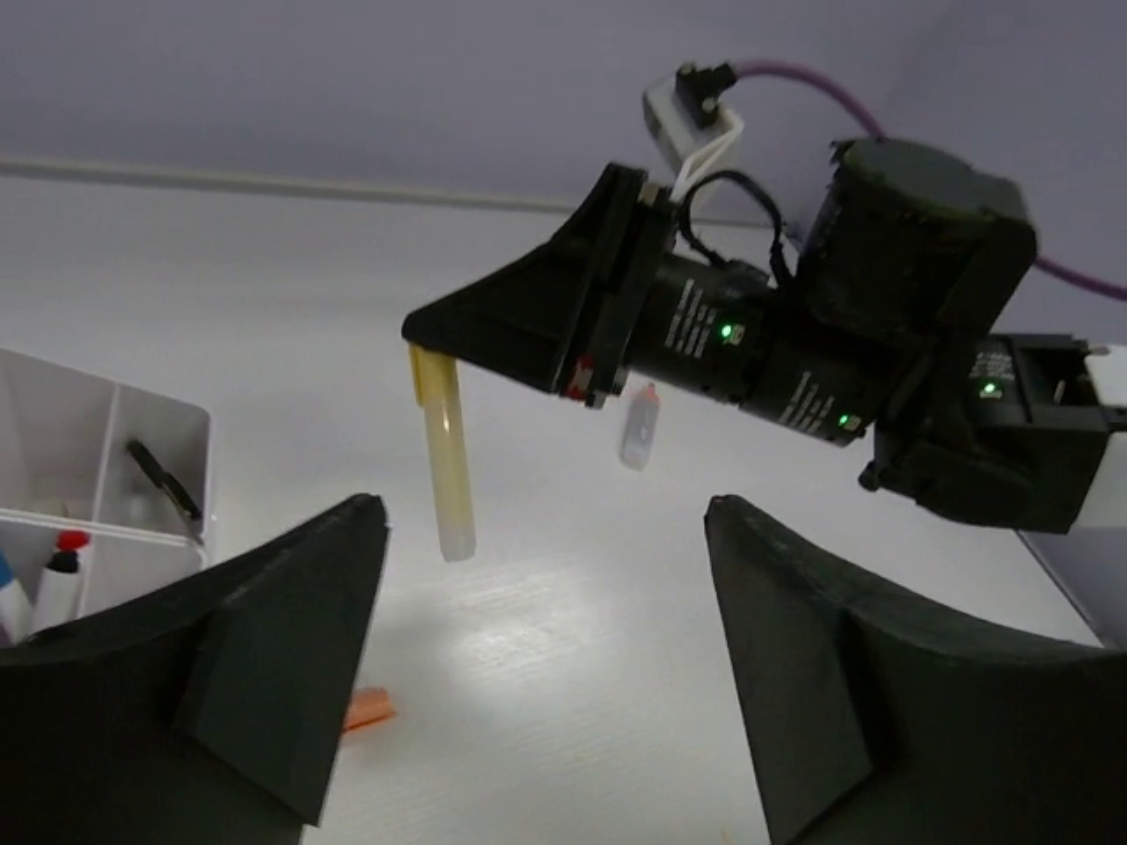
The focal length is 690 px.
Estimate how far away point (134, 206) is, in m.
0.576
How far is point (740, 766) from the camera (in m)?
0.468
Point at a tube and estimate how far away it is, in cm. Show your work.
Location: (449, 469)
Edges: (432, 353), (461, 559)
Size in pixels = √((461 - 432)² + (559 - 353)²) = 208 px
True size ≈ 10.6 cm
Distance = focal length · true size / size in pixels = 690 · 10.6 / 208 = 35.2 cm
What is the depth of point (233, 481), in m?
0.458
